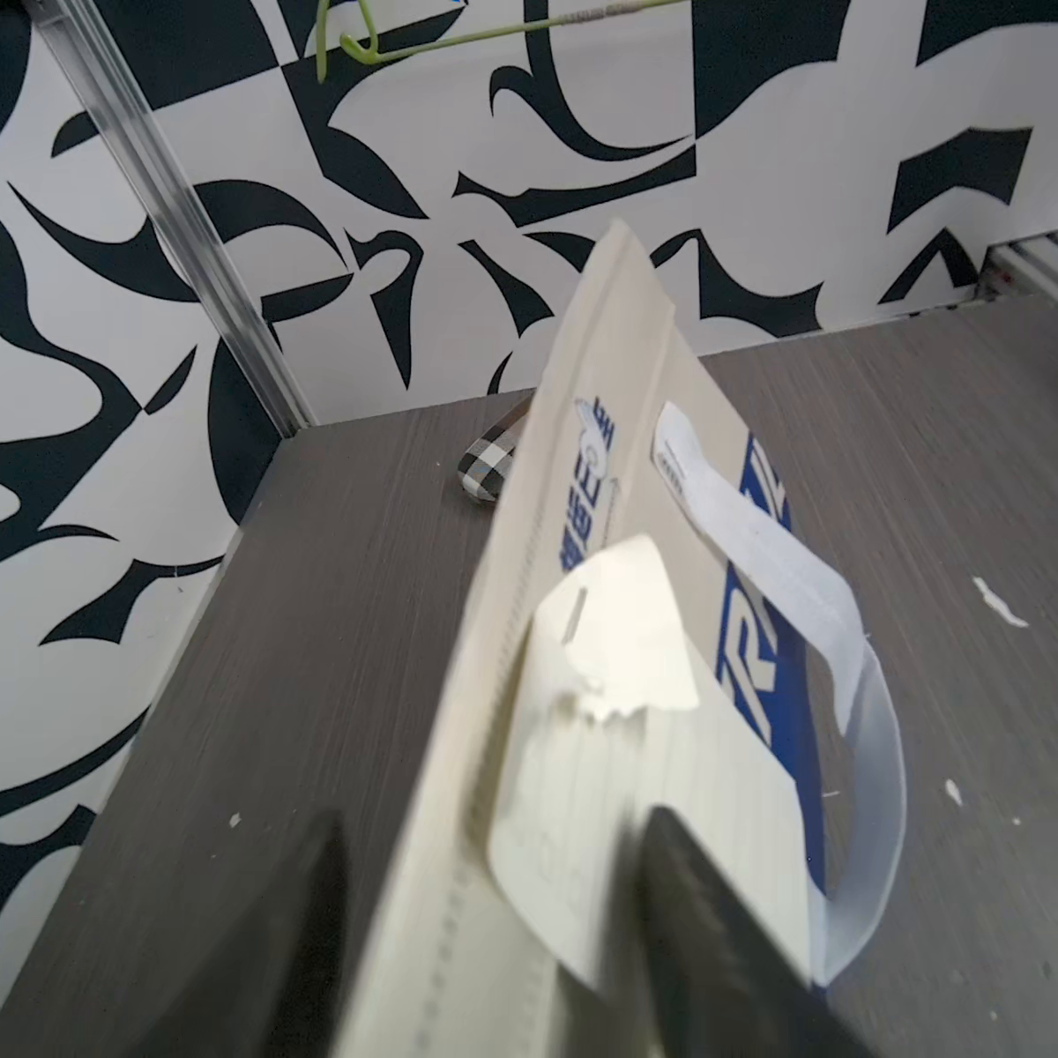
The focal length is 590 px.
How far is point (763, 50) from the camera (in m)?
0.469
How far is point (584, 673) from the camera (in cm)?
9.5
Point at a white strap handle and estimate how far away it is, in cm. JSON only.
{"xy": [769, 556], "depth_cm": 17.2}
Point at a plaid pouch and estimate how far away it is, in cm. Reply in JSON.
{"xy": [487, 465], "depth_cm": 47.7}
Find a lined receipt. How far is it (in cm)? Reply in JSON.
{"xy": [674, 729], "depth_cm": 11.0}
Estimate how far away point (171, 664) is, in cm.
49.5
